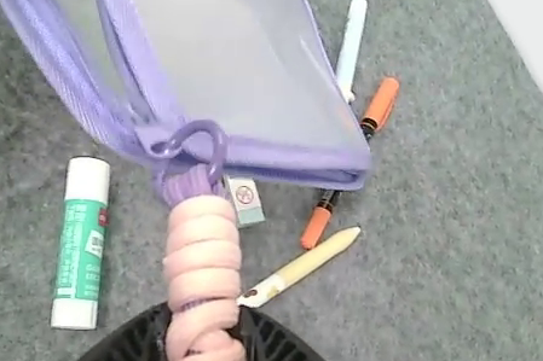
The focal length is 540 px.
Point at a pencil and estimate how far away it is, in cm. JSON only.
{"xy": [301, 268], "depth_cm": 31.1}
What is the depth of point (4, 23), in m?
0.274
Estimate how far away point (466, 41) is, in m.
0.429
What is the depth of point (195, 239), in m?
0.123
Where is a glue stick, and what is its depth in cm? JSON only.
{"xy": [80, 244], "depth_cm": 25.0}
